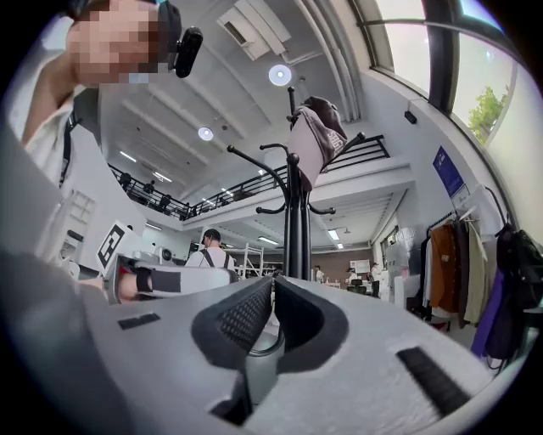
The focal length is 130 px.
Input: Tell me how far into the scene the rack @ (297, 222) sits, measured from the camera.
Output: 27.9 cm
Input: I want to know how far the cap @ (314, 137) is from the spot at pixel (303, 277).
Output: 27.5 cm
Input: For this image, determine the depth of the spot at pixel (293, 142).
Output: 21.1 cm
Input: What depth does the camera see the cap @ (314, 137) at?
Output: 22.1 cm
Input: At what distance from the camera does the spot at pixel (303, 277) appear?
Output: 23.7 cm
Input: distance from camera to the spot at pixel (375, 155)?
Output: 197.0 cm
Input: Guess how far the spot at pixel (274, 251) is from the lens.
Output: 571.6 cm
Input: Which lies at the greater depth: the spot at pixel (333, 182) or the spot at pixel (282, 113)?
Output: the spot at pixel (282, 113)
